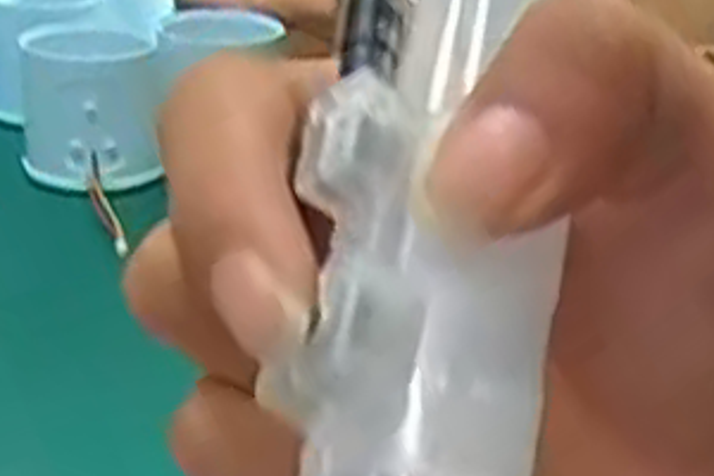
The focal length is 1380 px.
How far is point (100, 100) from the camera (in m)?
0.523
